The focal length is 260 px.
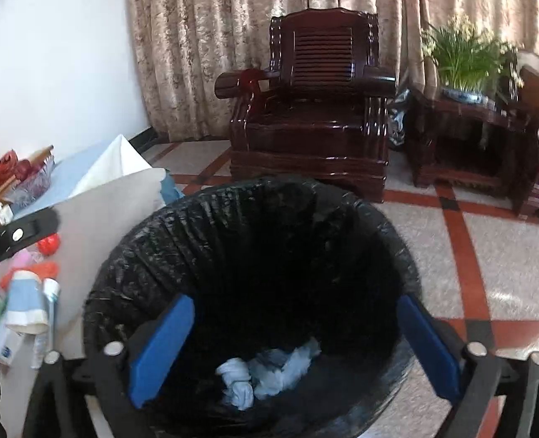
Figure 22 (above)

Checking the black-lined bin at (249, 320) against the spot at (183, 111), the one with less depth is the black-lined bin at (249, 320).
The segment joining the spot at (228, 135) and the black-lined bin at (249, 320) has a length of 1.94 meters.
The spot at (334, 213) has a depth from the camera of 0.29 meters.
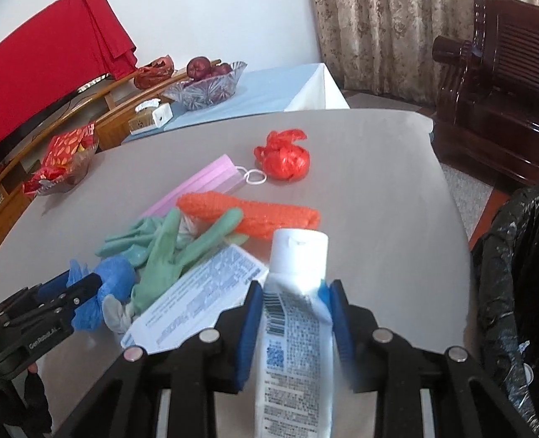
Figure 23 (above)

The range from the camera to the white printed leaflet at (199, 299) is 0.18 meters.
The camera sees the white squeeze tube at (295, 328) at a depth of 0.10 meters.
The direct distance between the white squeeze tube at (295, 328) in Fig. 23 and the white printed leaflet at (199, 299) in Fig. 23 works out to 0.10 meters.
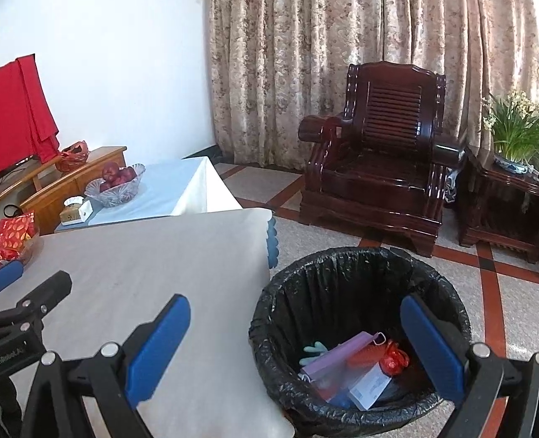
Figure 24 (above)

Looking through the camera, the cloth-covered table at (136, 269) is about 0.53 meters away.
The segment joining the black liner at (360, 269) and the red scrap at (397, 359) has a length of 0.22 meters.
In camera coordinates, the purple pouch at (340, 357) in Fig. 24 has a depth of 0.43 meters.
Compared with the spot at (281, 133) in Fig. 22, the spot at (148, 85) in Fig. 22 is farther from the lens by 0.96 meters.
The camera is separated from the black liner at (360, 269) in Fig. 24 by 0.47 meters.
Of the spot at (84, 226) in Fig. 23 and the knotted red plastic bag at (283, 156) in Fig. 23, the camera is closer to the knotted red plastic bag at (283, 156) in Fig. 23.
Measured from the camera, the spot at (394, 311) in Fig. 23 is 0.16 meters away.
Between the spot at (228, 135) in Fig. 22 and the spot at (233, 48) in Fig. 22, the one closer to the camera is the spot at (233, 48) in Fig. 22.
